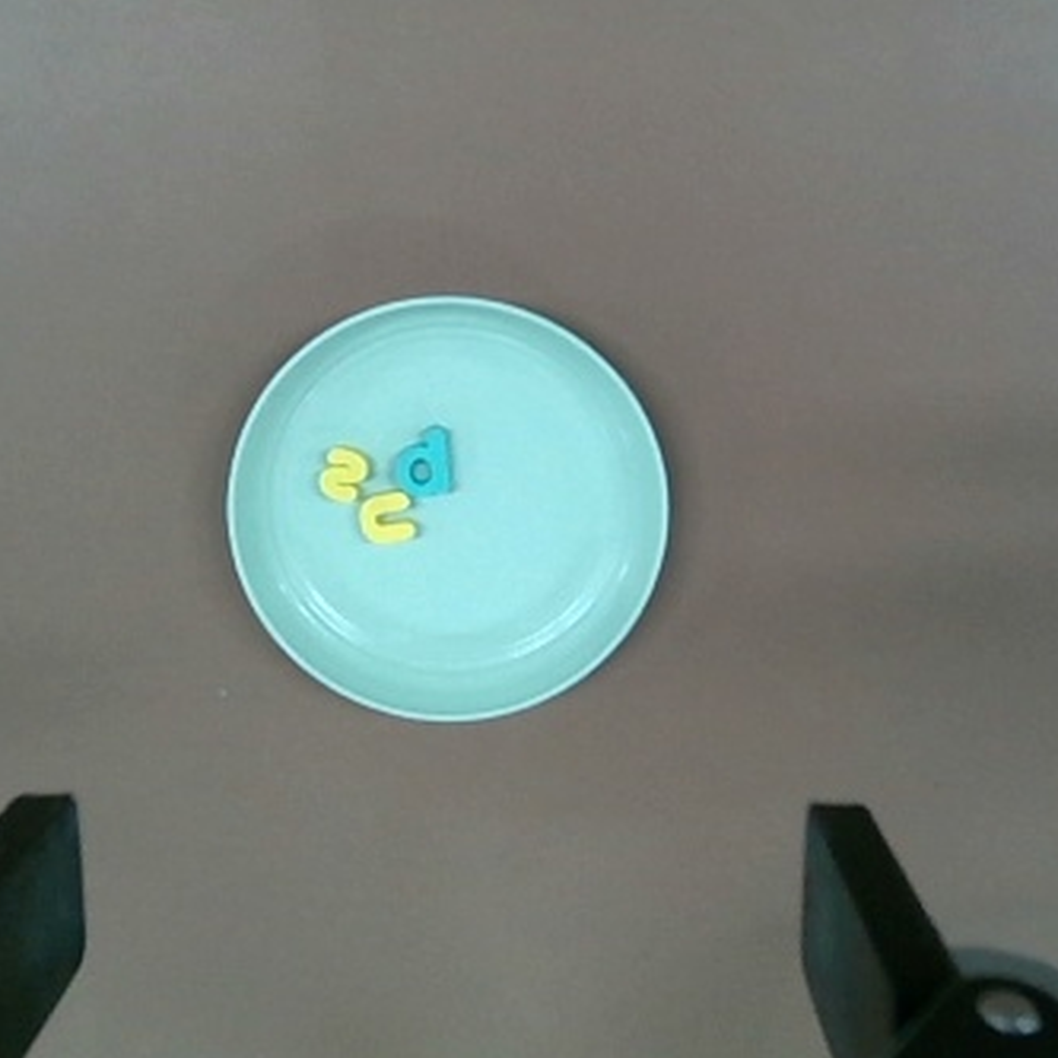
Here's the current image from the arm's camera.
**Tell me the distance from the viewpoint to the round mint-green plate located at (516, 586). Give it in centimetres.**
58.2 cm

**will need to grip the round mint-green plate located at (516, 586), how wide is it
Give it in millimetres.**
199 mm

